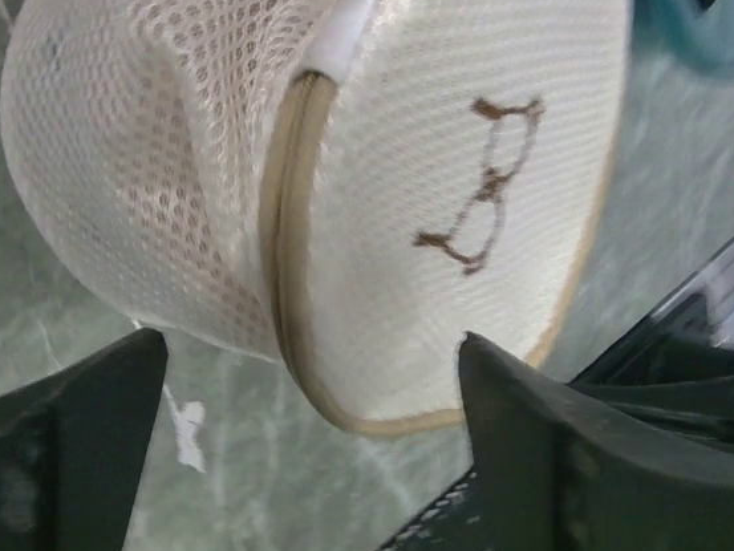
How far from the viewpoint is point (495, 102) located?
0.503 feet

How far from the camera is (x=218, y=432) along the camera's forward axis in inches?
10.19

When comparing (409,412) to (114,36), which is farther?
(409,412)

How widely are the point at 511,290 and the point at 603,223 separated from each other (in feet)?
0.913

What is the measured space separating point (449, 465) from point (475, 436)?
23.4 centimetres

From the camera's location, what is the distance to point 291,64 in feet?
0.377

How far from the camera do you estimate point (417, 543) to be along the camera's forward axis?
34.2cm

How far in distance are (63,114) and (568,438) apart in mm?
129

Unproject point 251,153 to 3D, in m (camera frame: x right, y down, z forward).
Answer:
(-0.025, -0.026, 0.122)

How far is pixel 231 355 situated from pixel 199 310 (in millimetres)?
125

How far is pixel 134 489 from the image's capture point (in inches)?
5.15

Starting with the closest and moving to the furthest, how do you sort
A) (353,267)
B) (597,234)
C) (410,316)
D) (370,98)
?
(370,98) < (353,267) < (410,316) < (597,234)

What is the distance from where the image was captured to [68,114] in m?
0.131

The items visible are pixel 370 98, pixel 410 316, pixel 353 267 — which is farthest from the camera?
pixel 410 316

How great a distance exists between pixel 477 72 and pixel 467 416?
0.280ft

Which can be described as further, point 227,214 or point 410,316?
point 410,316

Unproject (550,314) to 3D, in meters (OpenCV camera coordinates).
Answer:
(0.068, 0.014, 0.219)

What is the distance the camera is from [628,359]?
1.541ft

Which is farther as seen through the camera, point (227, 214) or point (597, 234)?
point (597, 234)

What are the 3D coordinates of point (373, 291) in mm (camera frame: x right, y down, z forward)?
(1, 4, 149)

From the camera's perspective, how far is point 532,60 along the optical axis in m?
0.157

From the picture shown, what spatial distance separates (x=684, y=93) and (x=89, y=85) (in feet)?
1.706

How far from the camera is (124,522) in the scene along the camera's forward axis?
12.2 centimetres
